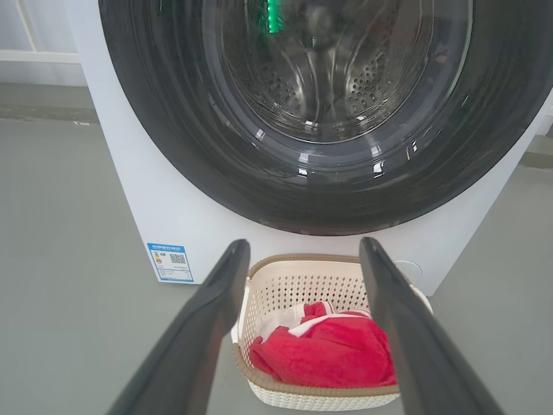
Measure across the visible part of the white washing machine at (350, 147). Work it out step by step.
Real span ≈ 62.8 cm
Opposite edges: (109, 147), (525, 147)
Span in the image = 525 - 109 = 416 px
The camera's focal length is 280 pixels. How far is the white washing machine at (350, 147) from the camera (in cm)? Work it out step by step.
Depth = focal length · real span / span in the image = 280 · 62.8 / 416 = 42.3 cm
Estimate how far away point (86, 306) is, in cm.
57.3
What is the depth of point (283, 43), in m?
0.364
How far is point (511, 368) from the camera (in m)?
0.568
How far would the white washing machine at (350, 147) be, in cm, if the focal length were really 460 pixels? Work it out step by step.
Depth = focal length · real span / span in the image = 460 · 62.8 / 416 = 69.4 cm
